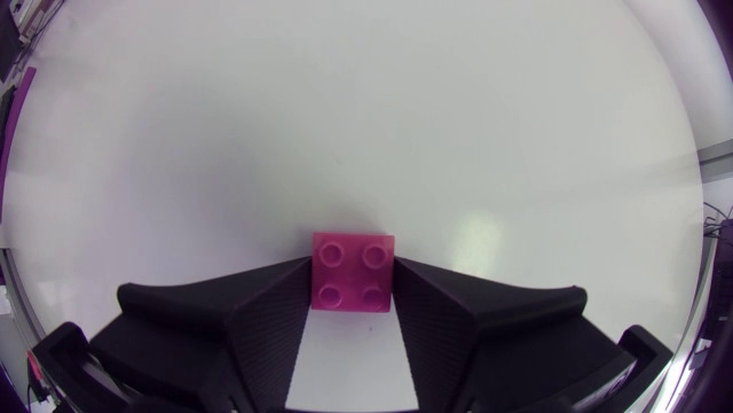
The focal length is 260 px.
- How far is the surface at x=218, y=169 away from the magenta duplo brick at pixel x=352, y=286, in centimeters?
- 9.0 cm
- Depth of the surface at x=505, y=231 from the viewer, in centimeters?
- Maybe 11.9 cm.
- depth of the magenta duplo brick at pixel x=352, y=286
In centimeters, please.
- 12.2 cm.
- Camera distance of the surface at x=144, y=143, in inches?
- Looks like 4.8 in.
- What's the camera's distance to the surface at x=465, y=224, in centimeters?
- About 11.9 cm from the camera.
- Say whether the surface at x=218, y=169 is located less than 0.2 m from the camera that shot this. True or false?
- true
